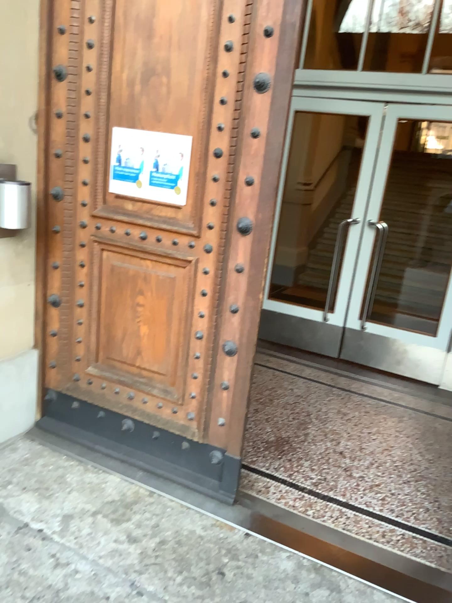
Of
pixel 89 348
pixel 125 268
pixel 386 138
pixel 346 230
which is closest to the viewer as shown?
pixel 125 268

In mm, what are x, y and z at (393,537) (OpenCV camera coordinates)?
(779, 1122, 2326)

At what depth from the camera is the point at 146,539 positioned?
2154mm

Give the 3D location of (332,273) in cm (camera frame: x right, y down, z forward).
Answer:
(95, -19, 446)

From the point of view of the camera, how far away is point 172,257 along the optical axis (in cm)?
237

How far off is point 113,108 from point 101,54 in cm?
24

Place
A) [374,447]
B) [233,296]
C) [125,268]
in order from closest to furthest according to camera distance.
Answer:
[233,296], [125,268], [374,447]

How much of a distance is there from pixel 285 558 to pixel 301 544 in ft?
0.39

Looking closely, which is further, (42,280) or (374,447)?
(374,447)

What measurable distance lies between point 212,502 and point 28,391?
47.2 inches

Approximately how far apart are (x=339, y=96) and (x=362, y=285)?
1.56 m

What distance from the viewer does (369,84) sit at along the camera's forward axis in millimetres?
3973

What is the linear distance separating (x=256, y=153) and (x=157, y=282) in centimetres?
79

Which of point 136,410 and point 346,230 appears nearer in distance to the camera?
point 136,410

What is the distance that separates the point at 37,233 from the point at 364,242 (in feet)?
8.79

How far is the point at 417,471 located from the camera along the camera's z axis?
2.90 metres

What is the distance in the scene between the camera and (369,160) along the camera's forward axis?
4113 millimetres

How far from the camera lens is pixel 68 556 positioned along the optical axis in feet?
6.61

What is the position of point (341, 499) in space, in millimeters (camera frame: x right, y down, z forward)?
(596, 1047, 2572)

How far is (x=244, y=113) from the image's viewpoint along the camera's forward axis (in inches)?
81.0

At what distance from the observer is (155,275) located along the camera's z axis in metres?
2.44

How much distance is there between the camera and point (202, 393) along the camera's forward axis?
7.87ft

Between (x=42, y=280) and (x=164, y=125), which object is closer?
(x=164, y=125)
